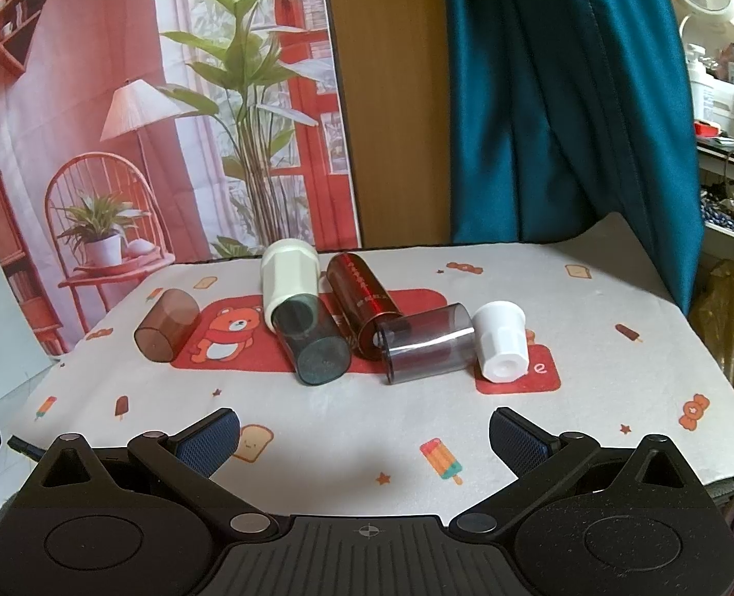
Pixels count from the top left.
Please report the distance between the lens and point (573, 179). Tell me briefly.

The distance between the lens and point (573, 179) is 54.3 cm.

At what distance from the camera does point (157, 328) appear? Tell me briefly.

The z-distance from the camera to point (157, 328) is 44.1 cm.

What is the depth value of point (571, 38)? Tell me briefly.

From the viewpoint of this photo, point (571, 38) is 35.4 cm away.

